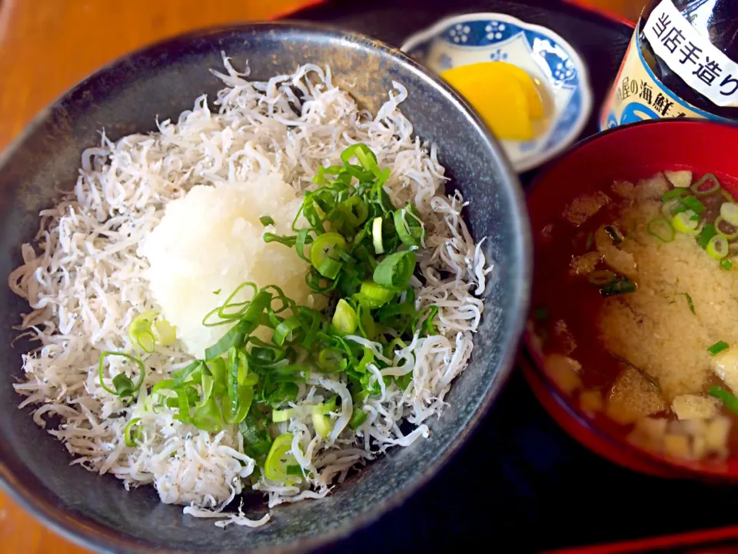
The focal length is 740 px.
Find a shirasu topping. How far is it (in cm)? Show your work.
Position in the image: (113, 289)
Endpoints: (21, 405), (440, 174)
Span in the image = sqrt((440 - 21)^2 + (405 - 174)^2) = 478 px
Real span ≈ 15.7 cm
Depth = focal length * real span / span in the image = 740 * 15.7 / 478 = 24.3 cm
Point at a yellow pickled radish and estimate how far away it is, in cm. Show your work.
Position in the image: (500, 96)
Endpoints: (456, 67), (534, 133)
Span in the image = sqrt((534 - 456)^2 + (133 - 67)^2) = 102 px
Real span ≈ 4.2 cm
Depth = focal length * real span / span in the image = 740 * 4.2 / 102 = 30.5 cm
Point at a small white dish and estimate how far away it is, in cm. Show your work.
Position in the image: (523, 55)
Endpoints: (442, 19), (585, 124)
Span in the image = sqrt((585 - 442)^2 + (124 - 19)^2) = 177 px
Real span ≈ 7.6 cm
Depth = focal length * real span / span in the image = 740 * 7.6 / 177 = 31.8 cm
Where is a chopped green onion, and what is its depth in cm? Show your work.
Position in the image: (121, 378)
Endpoints: (104, 352), (133, 394)
Span in the image = sqrt((133 - 104)^2 + (394 - 352)^2) = 51 px
Real span ≈ 1.6 cm
Depth = focal length * real span / span in the image = 740 * 1.6 / 51 = 23.2 cm
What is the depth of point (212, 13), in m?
0.347
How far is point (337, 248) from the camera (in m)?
0.233
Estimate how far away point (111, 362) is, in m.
0.237
